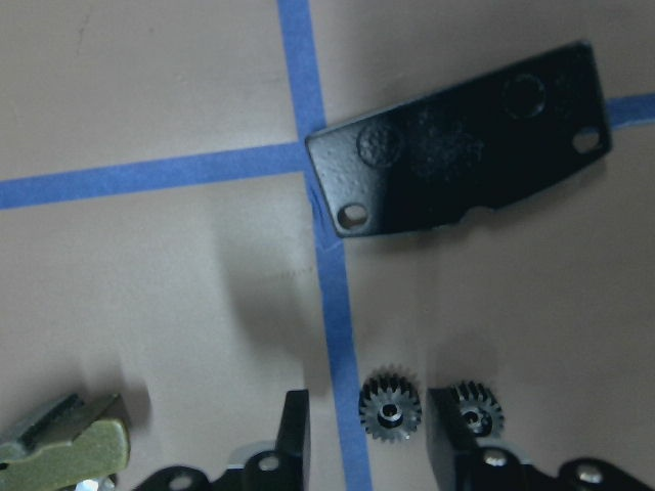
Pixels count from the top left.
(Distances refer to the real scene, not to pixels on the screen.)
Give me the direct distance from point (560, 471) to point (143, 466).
15.2 centimetres.
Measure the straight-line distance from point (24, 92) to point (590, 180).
19.2 centimetres.
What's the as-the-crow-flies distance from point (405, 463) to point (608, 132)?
13.4 centimetres.
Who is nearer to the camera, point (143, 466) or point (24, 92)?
Point (24, 92).
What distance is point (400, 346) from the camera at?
17.0 centimetres.
